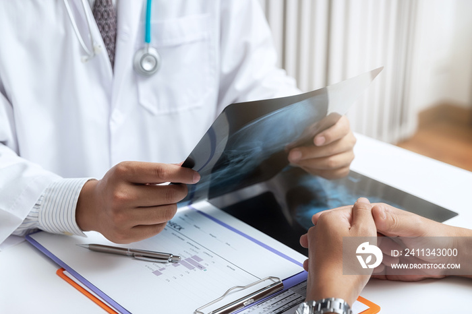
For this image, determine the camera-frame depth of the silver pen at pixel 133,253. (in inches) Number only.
35.6
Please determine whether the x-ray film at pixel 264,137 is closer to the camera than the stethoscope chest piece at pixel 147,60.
yes
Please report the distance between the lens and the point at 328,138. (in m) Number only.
1.064
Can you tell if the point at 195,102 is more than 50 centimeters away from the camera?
yes
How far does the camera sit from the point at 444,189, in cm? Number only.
108.8
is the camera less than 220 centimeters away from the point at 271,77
yes
